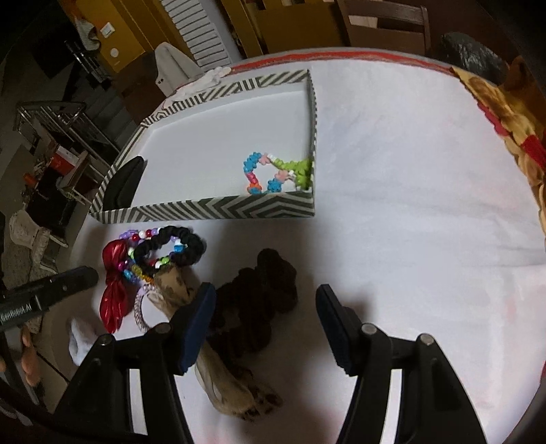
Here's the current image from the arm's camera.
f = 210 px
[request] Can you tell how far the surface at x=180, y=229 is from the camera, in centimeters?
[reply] 18.8
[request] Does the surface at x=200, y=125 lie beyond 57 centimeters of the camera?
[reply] no
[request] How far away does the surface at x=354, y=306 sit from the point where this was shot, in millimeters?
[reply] 129
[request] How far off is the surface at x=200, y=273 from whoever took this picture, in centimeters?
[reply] 17.7
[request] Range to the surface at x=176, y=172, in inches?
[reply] 9.9
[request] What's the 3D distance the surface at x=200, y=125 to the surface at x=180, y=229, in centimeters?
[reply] 19.7
